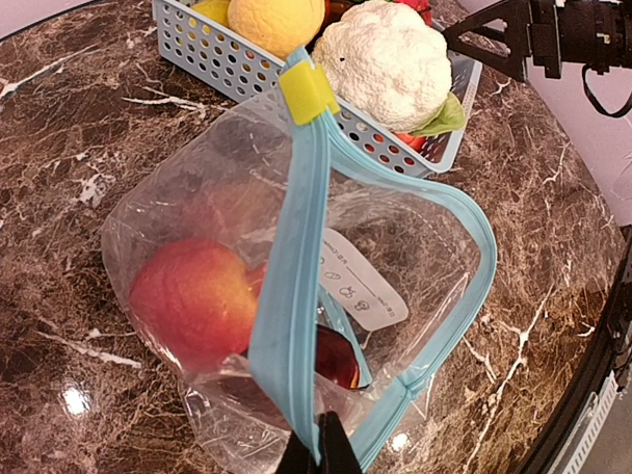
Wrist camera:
Report the depth value at the dark red fruit at pixel (335,357). Give it in metres. Answer: 0.206
Check: the basket at pixel (247,64) nearer than 0.1m to camera? Yes or no? Answer: no
The light-blue zipper at pixel (289,247) closer than 0.037m to the lens? Yes or no? Answer: no
Any idea how far the light-blue zipper at pixel (289,247) is from the spot at pixel (165,93)? Give it in metres. Answer: 0.290
